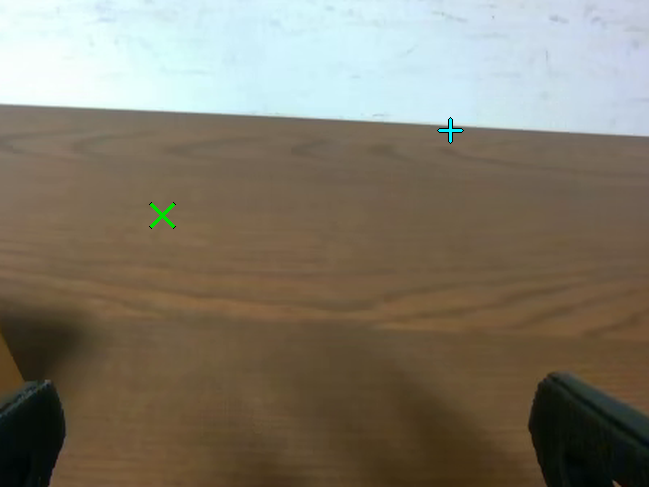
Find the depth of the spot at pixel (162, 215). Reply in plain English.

Maybe 15.5 inches.

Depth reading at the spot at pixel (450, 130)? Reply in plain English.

Looks like 23.2 inches.

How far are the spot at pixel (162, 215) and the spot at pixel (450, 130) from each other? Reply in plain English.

Looks like 14.6 inches.

